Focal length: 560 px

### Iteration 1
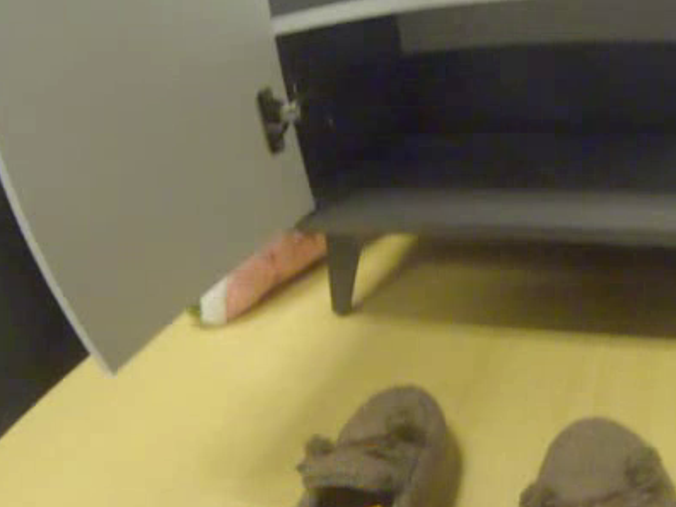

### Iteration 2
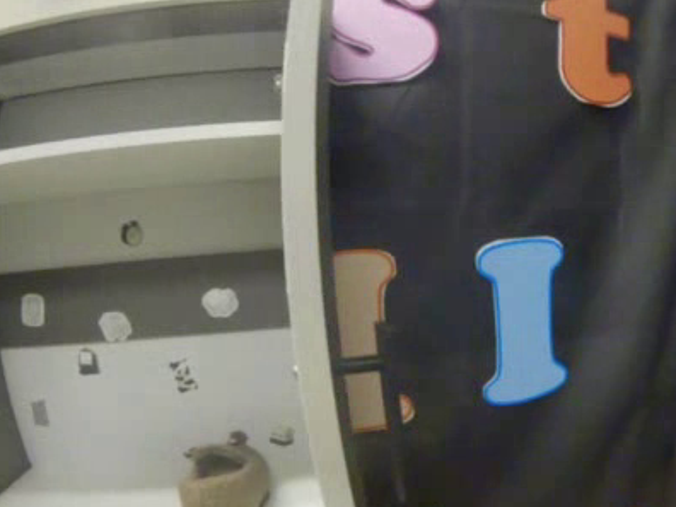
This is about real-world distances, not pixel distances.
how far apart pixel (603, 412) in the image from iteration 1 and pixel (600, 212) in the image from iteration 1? 16.8cm

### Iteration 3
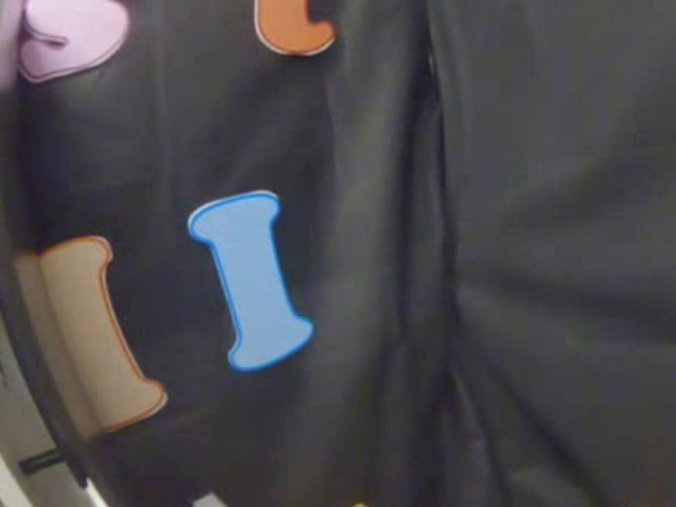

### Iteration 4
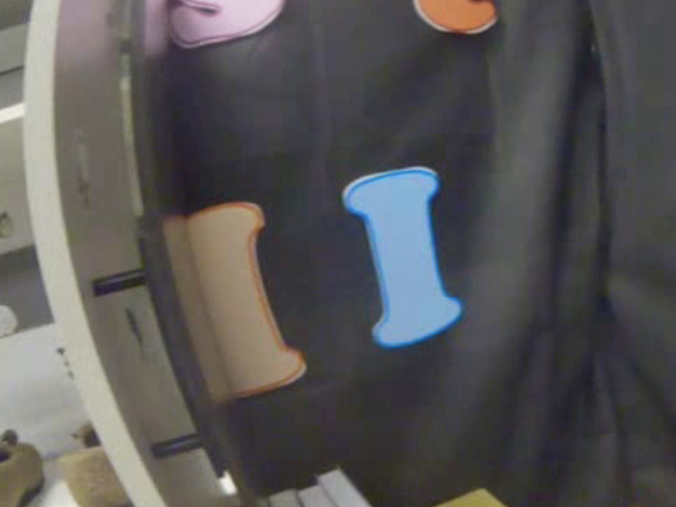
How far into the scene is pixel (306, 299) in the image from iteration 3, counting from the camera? 96.3cm

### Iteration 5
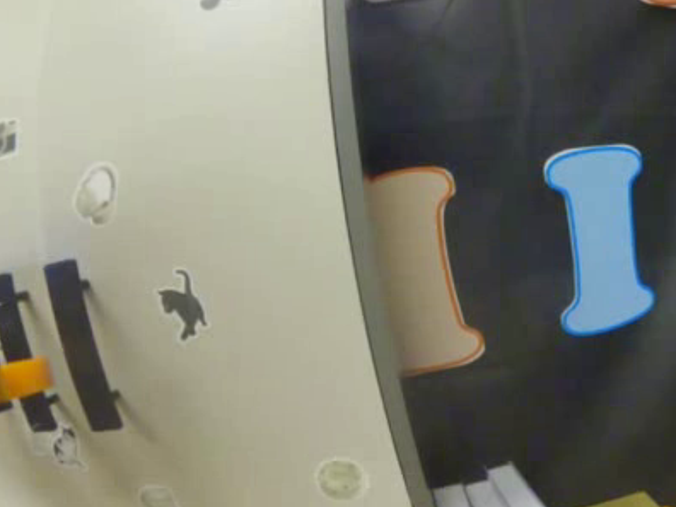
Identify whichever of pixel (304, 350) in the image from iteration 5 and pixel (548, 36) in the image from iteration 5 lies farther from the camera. pixel (548, 36) in the image from iteration 5
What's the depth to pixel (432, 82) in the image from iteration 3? 110.1cm
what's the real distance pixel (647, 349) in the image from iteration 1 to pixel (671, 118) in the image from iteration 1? 36.3cm
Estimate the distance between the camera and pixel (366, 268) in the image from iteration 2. 82.0cm
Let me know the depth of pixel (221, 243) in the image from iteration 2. 77.9cm
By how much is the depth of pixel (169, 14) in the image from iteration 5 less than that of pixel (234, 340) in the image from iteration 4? 39.6cm
